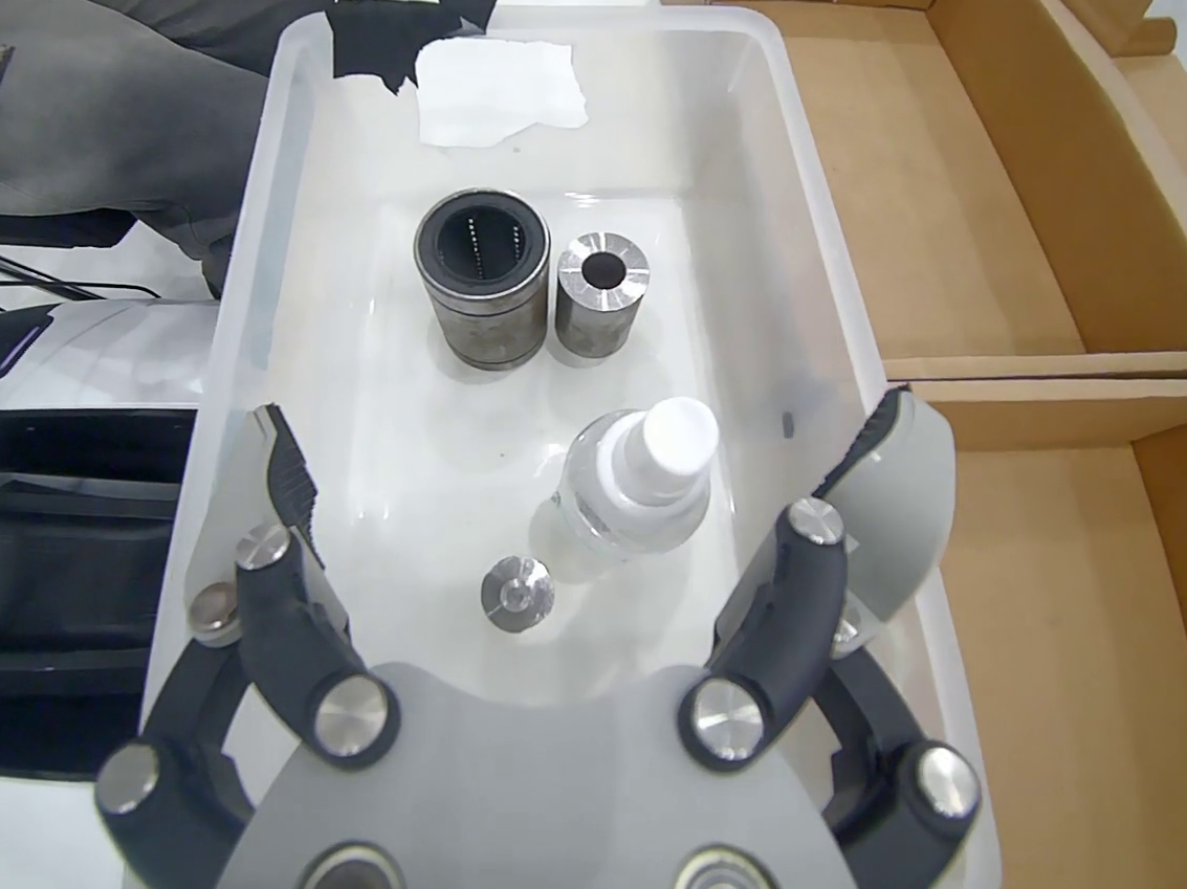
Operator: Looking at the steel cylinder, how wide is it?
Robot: Approximately 35 millimetres
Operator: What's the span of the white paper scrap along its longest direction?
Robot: Approximately 73 millimetres
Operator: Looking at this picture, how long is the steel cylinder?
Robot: Approximately 60 millimetres
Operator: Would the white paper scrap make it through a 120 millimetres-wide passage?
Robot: Yes
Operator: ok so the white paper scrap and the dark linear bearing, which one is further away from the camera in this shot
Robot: The white paper scrap
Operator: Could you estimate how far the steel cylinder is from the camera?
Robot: Approximately 204 millimetres
